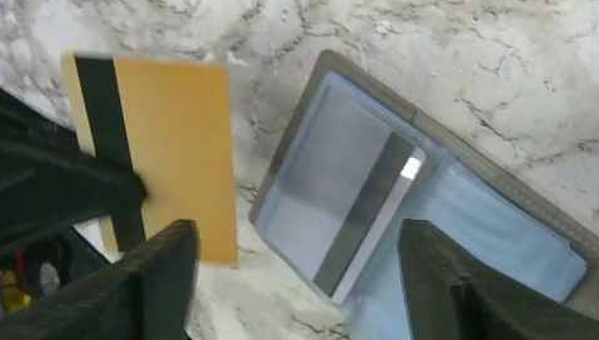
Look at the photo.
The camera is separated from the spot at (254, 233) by 30.6 cm.
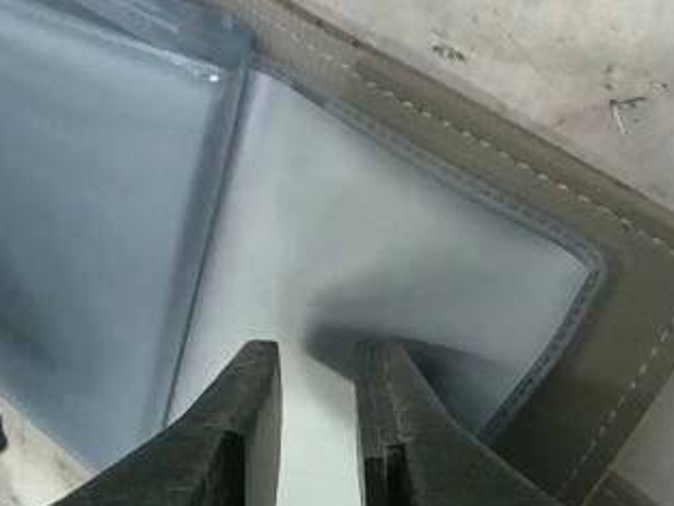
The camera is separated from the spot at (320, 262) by 15.3 cm.
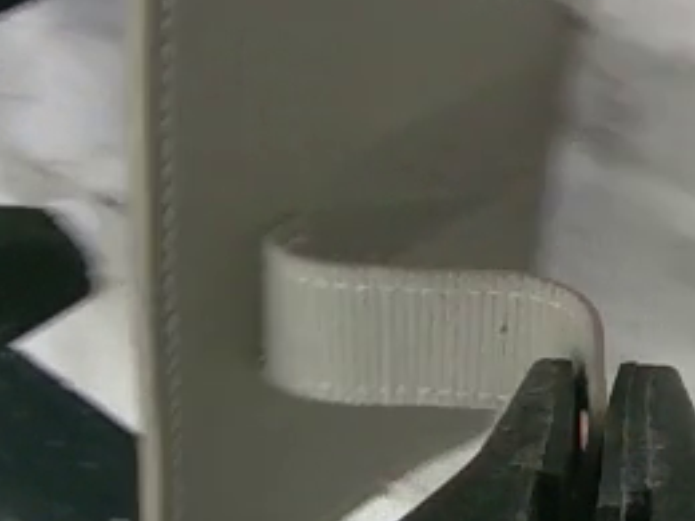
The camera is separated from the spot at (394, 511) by 27.3 cm.
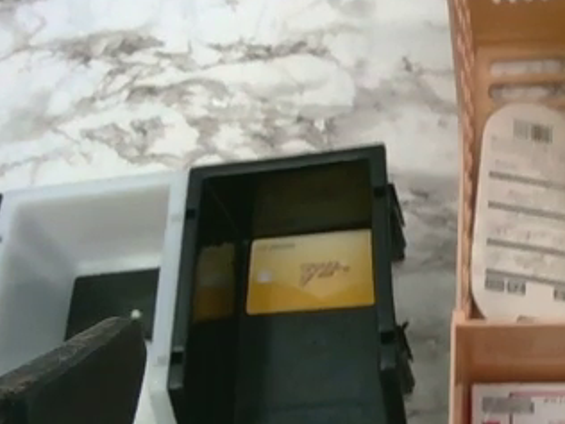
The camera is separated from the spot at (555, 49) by 54.1 cm.
